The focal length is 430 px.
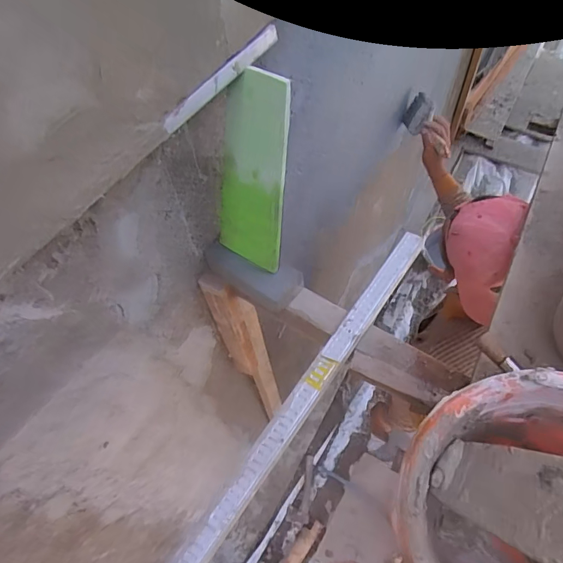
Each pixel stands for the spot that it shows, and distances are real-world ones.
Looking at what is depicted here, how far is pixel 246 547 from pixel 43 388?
6.135 feet

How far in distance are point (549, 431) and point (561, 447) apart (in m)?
0.022

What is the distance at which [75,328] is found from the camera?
0.568 meters

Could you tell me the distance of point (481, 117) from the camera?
96.76 inches

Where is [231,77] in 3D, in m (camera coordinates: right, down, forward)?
(-0.061, -0.246, 0.515)

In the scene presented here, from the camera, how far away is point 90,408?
0.682m

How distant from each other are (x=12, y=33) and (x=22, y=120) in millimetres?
61

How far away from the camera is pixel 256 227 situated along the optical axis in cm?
65.9

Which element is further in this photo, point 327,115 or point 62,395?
point 327,115

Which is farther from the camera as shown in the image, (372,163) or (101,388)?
(372,163)

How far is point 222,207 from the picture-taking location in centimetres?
69.6

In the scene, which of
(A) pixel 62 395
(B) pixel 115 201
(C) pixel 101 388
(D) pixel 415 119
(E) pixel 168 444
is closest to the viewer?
(B) pixel 115 201

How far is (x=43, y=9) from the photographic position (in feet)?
1.030

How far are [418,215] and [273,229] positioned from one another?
1.915m

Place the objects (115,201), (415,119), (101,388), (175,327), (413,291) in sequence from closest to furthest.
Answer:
(115,201) < (101,388) < (175,327) < (415,119) < (413,291)

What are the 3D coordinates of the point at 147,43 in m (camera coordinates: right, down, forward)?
(-0.126, -0.223, 0.402)

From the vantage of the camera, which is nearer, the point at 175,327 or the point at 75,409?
the point at 75,409

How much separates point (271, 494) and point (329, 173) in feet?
5.598

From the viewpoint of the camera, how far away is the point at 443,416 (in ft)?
1.265

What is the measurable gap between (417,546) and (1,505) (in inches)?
23.86

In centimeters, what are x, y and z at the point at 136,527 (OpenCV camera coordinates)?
(-38.6, 65.3, 113.5)

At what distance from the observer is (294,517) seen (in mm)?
2088

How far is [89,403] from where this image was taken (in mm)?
674
